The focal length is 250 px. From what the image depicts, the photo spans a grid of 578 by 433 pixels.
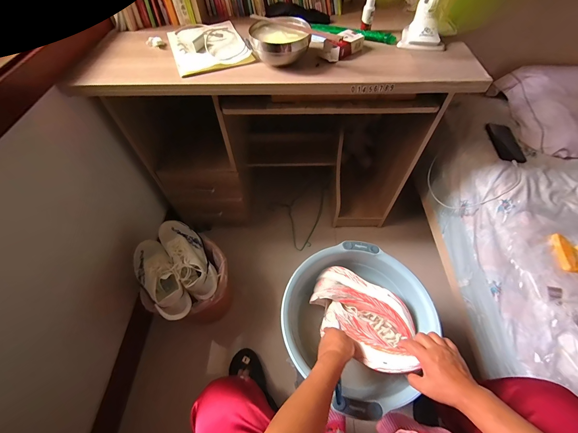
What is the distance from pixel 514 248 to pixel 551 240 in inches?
3.30

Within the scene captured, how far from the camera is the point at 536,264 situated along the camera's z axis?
604 millimetres

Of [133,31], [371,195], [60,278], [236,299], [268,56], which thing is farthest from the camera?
[371,195]

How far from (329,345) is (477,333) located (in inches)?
21.88

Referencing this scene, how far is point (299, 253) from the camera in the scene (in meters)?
1.18

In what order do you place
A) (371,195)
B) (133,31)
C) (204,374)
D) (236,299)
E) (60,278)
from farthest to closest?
(371,195), (236,299), (204,374), (133,31), (60,278)

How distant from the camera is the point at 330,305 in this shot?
0.67 metres

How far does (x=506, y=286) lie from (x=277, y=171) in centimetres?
99.5

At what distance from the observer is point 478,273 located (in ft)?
2.48

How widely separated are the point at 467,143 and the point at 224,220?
97.2 centimetres

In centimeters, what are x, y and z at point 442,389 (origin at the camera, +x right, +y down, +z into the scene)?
(25.7, 29.0, 42.0)

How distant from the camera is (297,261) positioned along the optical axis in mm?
1169

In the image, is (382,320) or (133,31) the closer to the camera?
(382,320)

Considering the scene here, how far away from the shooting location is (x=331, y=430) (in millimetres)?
513

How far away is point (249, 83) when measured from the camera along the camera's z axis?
1.940 ft

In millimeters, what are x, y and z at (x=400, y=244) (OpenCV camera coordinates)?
(494, 122, 1113)

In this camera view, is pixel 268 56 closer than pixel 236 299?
Yes

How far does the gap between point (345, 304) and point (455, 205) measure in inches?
21.08

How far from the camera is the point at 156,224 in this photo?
1024mm

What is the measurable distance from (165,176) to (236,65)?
19.72 inches

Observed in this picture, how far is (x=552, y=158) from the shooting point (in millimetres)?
778

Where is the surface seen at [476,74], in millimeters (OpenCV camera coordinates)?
(433, -327, 579)

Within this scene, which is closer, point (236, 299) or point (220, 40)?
point (220, 40)
